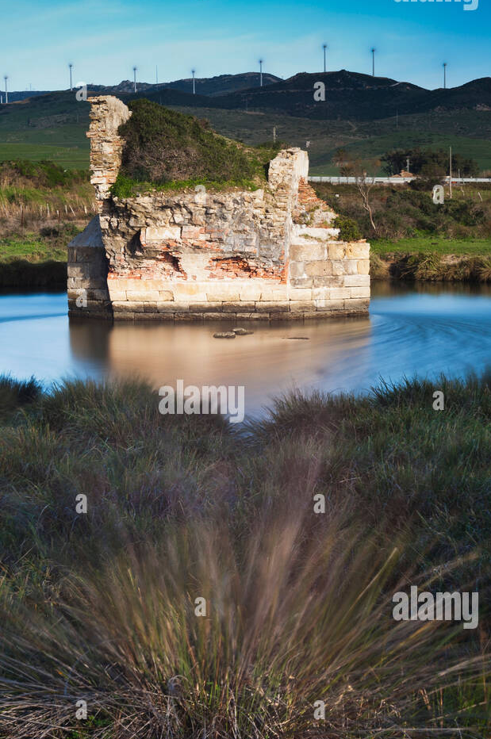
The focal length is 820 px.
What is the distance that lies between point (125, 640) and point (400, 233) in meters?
38.2

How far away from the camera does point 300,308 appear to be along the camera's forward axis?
71.9ft

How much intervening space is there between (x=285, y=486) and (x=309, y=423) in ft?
9.45

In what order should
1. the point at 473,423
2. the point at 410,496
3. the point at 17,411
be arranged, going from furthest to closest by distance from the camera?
the point at 17,411, the point at 473,423, the point at 410,496

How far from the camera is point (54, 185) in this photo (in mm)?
50342

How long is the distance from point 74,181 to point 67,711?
169ft

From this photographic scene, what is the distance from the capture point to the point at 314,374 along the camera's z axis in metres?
15.9

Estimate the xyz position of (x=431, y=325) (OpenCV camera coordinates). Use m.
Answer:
(4.79, -1.11, 21.72)

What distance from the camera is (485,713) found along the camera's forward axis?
9.25 ft

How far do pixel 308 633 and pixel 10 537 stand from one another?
7.09 feet

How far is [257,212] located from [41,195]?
30672mm

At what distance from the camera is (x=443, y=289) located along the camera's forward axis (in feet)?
94.6

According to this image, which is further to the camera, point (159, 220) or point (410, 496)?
point (159, 220)

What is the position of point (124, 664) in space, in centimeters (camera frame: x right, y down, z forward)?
(-43, 106, 288)

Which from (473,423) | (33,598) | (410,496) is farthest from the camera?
(473,423)

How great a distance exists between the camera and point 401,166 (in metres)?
68.8

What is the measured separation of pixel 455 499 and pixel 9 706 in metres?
3.26

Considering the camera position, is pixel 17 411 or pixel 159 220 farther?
pixel 159 220

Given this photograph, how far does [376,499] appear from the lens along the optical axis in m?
5.23

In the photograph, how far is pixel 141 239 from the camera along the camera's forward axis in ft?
68.1

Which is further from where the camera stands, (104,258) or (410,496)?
(104,258)

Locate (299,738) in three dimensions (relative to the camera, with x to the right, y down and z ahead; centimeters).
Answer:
(18, 123, 267)

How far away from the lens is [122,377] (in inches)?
408
